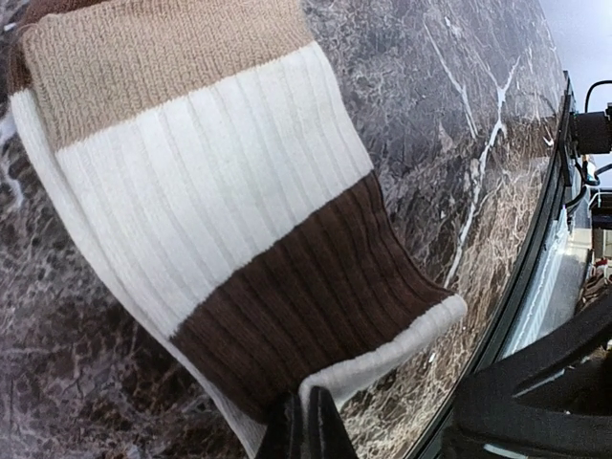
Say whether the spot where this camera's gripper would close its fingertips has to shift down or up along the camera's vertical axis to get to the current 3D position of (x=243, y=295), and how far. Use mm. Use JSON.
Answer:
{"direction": "up", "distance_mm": 35}

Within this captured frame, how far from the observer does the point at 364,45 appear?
0.366ft

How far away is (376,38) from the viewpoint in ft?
0.378

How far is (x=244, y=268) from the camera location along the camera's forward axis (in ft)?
0.283

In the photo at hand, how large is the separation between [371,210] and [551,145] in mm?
330

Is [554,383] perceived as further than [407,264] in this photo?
No

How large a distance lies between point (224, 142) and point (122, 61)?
3.4 cm

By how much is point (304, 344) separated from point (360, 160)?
0.062 meters

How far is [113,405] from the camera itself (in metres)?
0.068

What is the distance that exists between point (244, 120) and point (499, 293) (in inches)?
7.99

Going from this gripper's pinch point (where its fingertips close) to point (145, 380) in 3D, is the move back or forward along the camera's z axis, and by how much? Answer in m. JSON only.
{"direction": "back", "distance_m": 0.017}

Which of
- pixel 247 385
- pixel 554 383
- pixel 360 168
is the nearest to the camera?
pixel 554 383

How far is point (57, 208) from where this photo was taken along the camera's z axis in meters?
0.060

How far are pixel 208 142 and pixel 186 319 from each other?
0.045 m

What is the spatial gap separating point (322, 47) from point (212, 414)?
122 mm

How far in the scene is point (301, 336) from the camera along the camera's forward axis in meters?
0.095

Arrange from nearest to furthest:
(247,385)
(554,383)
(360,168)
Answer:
(554,383) → (247,385) → (360,168)

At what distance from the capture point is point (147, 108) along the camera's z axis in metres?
0.069

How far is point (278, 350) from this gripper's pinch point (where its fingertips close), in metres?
0.019

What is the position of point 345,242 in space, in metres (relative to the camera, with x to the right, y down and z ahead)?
(0.015, 0.004, 0.104)

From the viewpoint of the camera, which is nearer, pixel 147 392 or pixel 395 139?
pixel 147 392

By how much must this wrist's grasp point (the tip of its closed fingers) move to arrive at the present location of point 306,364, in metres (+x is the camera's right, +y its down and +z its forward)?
(0.000, -0.010, 0.006)

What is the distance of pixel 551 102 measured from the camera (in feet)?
0.998

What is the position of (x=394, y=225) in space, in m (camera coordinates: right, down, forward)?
(0.037, -0.002, 0.122)

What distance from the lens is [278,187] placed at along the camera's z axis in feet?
0.298

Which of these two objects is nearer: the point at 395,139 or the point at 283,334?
the point at 283,334

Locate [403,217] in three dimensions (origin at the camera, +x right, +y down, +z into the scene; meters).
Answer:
(0.042, -0.005, 0.126)
